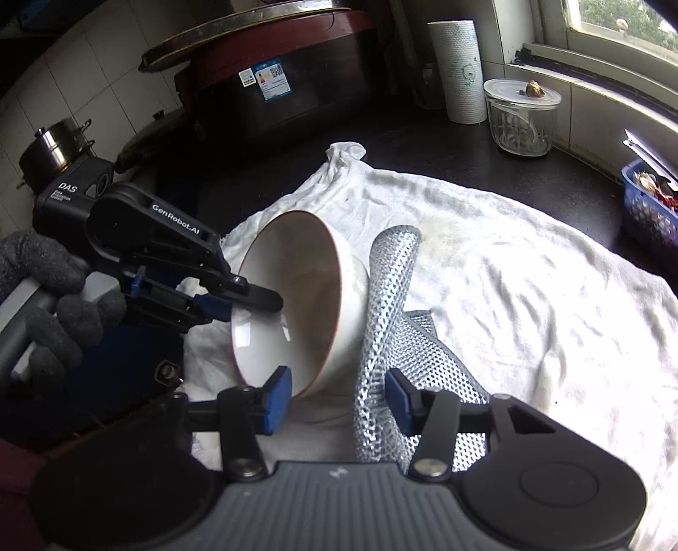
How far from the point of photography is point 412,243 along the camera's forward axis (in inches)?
6.71

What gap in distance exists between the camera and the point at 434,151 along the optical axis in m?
0.388

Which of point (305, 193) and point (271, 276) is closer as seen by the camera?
point (271, 276)

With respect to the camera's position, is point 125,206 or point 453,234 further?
point 453,234

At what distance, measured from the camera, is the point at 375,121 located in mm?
513

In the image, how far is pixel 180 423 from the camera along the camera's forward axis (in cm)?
6.8

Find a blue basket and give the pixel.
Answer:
(648, 208)

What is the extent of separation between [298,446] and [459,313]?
0.146m

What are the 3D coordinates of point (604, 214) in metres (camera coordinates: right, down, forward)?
(0.277, -0.089, 0.234)

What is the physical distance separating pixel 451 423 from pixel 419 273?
0.191 meters

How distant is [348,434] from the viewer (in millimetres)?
186

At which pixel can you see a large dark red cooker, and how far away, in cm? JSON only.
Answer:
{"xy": [276, 81], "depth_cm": 40.7}

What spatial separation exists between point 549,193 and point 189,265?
1.142 feet

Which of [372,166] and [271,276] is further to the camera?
[372,166]

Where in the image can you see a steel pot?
(53, 153)

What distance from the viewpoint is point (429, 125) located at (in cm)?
45.2

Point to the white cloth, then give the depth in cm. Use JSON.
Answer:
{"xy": [530, 305], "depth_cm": 20.0}

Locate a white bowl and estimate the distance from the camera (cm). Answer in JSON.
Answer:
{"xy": [297, 297], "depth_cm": 22.3}

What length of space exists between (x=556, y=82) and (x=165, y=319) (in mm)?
523

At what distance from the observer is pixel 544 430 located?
6.2cm

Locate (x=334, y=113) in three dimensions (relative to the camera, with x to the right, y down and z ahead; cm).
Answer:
(-0.7, -32.6, 48.9)

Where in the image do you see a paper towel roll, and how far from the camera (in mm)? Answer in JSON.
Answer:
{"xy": [460, 72], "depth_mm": 364}

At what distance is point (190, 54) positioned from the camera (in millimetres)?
355
